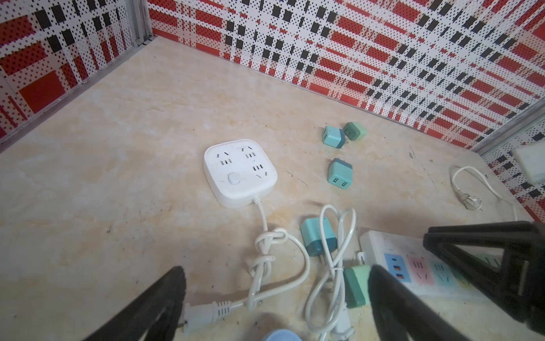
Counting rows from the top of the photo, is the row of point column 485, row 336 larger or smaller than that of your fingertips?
The row number is larger for point column 485, row 336.
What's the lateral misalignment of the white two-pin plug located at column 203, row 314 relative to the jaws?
It's 6.8 centimetres to the left.
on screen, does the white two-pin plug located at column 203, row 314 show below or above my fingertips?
The white two-pin plug located at column 203, row 314 appears below the fingertips in the photo.
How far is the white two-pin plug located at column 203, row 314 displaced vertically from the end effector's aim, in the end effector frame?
Estimate: 10.8 centimetres down.
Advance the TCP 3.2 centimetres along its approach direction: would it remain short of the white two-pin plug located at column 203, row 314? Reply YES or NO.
YES
